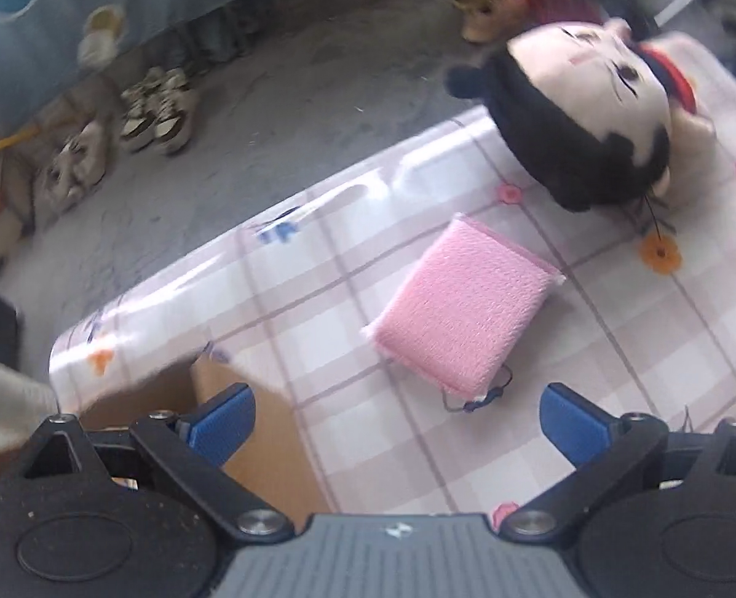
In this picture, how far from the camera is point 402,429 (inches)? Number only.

12.0

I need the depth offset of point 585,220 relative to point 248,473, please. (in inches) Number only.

5.0

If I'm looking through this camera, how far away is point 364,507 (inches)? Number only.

11.5

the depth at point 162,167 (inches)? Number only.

43.6

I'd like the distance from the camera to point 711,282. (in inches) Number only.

11.1

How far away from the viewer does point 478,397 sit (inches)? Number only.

10.7

